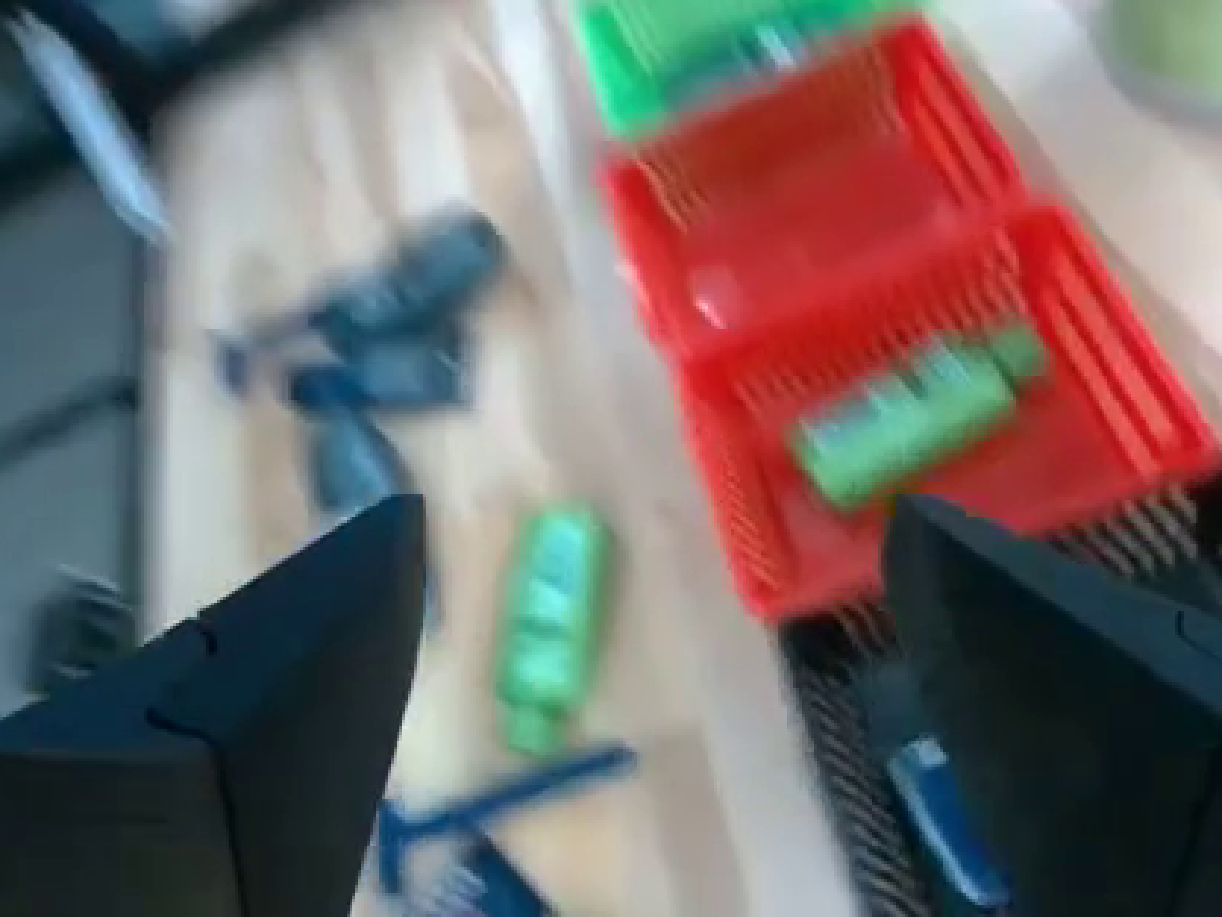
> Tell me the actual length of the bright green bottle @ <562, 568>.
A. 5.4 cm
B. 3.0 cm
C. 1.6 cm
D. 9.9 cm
D. 9.9 cm
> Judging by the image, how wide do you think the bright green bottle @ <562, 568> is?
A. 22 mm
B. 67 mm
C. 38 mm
C. 38 mm
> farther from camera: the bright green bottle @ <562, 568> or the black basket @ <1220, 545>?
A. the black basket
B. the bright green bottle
B. the bright green bottle
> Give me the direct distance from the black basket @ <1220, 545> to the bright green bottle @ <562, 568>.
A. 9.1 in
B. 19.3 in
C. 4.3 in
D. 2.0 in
A. 9.1 in
